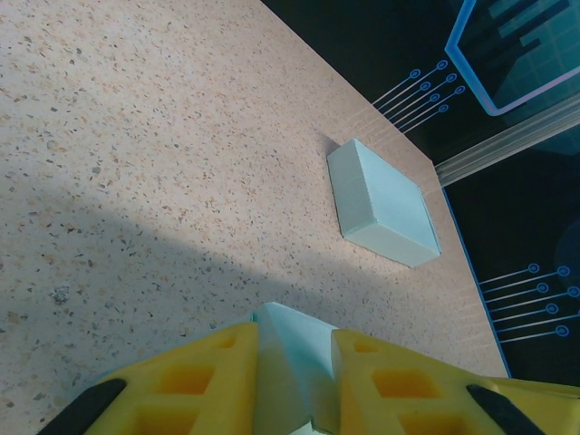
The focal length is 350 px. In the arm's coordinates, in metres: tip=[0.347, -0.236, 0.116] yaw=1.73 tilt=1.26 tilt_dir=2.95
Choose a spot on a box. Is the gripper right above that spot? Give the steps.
Box: at (294, 372)
Where the gripper would land: (278, 351)
Error right in the picture ≈ 0.003 m
Error up in the picture ≈ -0.006 m
Picture right, in the arm's axes = (cos(yaw), sin(yaw)) = (cos(1.73), sin(1.73)) = (-0.159, 0.987)
Picture up, in the arm's axes = (-sin(yaw), cos(yaw)) = (-0.987, -0.159)
Move = error right * picture right + error up * picture up = 0.003 * (-0.159, 0.987) + (-0.006) * (-0.987, -0.159) = (0.005, 0.004) m
Goal = tip + move = (0.347, -0.236) + (0.005, 0.004) = (0.352, -0.232) m
Length of the move = sqrt(0.005^2 + 0.004^2) = 0.006 m
Lined up (within 0.02 m)? 0.006 < 0.02, so yes
